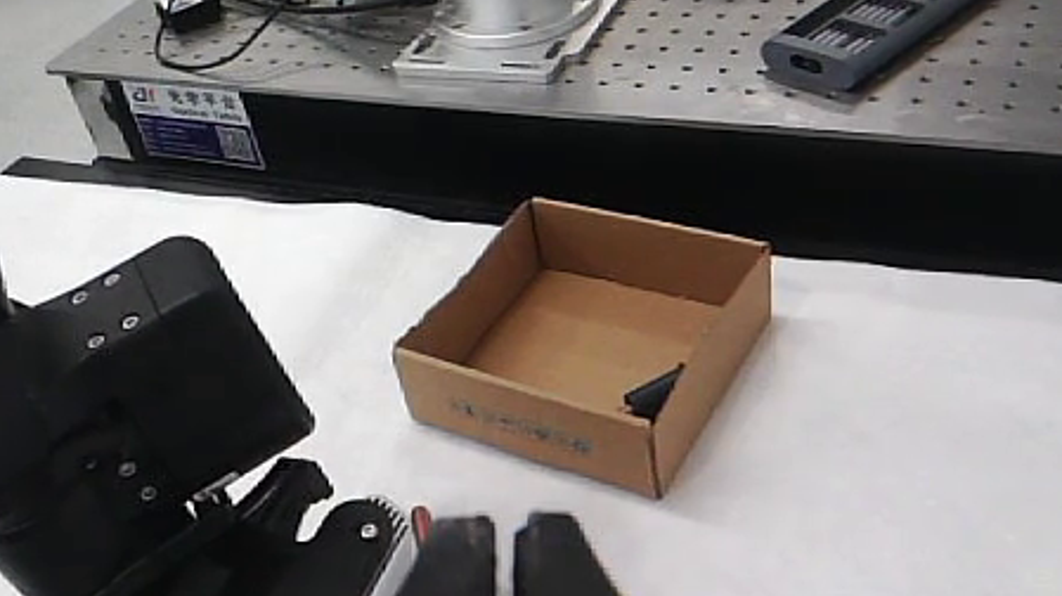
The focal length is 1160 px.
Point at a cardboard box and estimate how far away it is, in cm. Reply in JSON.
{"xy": [540, 407], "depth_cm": 54.9}
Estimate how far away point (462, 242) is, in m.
0.744
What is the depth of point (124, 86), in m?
0.920
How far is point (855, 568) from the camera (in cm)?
50.2
